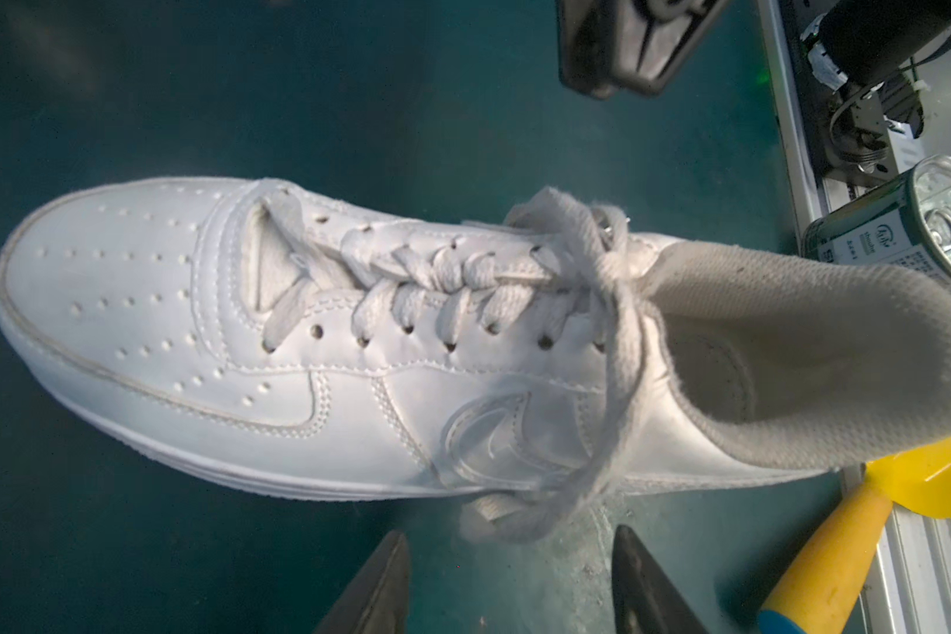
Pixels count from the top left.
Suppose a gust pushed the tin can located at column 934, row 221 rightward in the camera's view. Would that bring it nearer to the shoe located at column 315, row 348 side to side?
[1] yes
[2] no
2
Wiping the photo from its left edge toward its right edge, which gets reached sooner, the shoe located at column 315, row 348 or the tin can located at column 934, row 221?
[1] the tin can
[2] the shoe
2
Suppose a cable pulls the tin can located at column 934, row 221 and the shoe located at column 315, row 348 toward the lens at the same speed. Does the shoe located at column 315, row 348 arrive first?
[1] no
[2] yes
2
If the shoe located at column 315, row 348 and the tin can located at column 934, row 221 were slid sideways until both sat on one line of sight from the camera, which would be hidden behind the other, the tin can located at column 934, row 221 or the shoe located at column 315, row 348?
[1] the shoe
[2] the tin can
2
